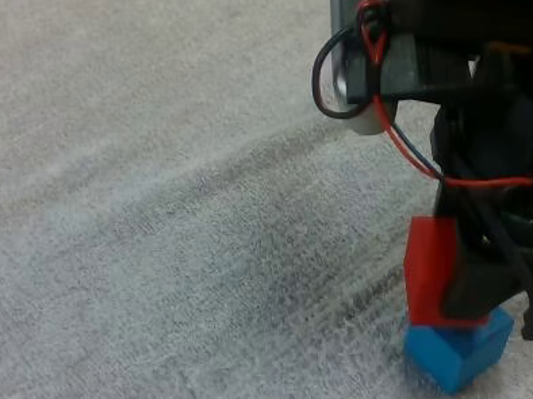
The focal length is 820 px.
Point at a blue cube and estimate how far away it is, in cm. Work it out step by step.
Position in the image: (455, 356)
Opposite edges: (416, 363), (505, 345)
Span in the image = √((505 - 416)² + (363 - 345)²) = 91 px
Real span ≈ 5.2 cm
Depth = focal length × real span / span in the image = 820 × 5.2 / 91 = 46.9 cm
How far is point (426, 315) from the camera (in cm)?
39.9
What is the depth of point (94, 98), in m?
0.59
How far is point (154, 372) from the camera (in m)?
0.46
